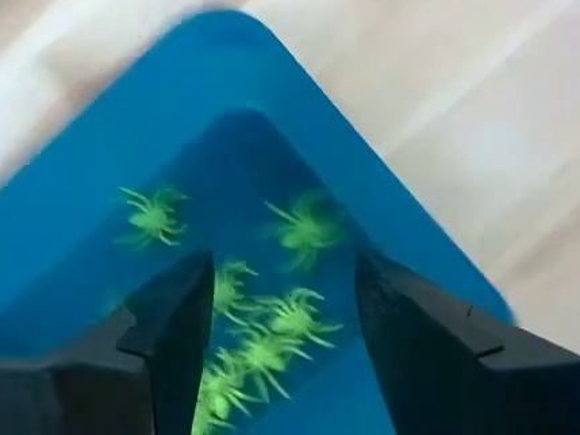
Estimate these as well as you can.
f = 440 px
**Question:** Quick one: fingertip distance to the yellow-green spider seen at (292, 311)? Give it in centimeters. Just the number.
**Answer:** 7

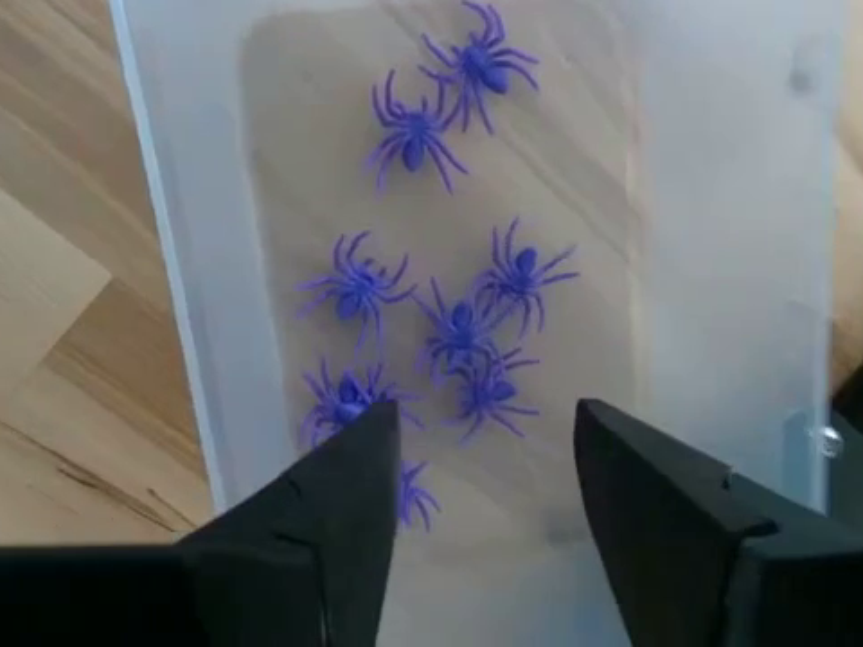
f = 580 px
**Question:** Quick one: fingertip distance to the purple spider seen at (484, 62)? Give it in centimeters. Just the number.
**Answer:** 11

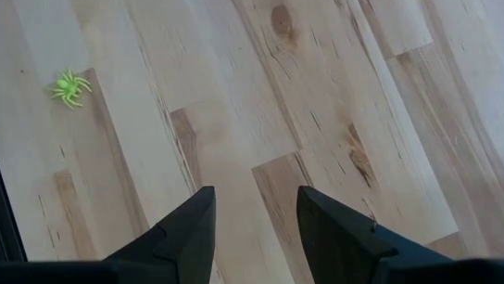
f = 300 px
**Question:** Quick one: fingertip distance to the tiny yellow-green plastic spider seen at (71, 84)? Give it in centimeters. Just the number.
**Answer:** 20

